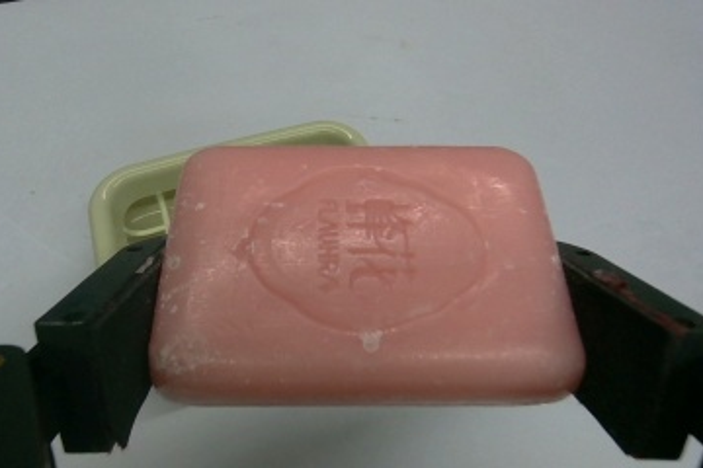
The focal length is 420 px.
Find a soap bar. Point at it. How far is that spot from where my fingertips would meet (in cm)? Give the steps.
Where the fingertips would meet: at (347, 258), depth ≈ 11.2 cm
Soap bar: at (364, 287), depth ≈ 7.4 cm
Ahead = object depth − fingertip depth = 7.4 − 11.2 = -3.8 cm
Right of the fingertips ≈ -0.1 cm
Down from the fingertips ≈ 0.3 cm
Distance = √(ahead² + right² + down²) = √((-3.8)² + (-0.1)² + 0.3²) = 3.8 cm
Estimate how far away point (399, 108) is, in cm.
25.0
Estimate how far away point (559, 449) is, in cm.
16.1
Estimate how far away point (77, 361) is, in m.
0.062
